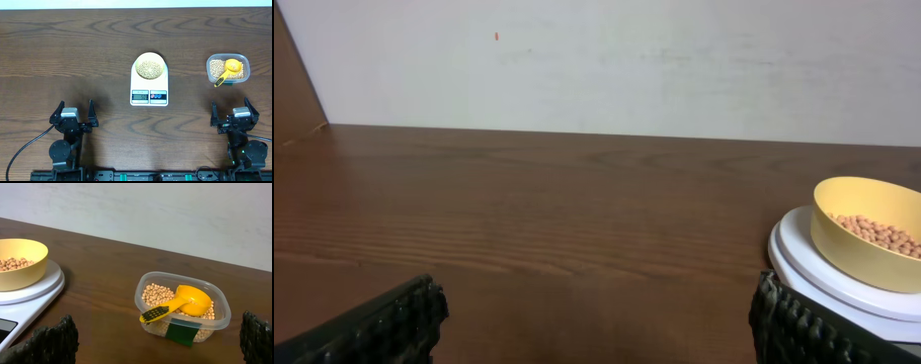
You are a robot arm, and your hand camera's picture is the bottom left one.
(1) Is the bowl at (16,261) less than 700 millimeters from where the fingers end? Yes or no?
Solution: Yes.
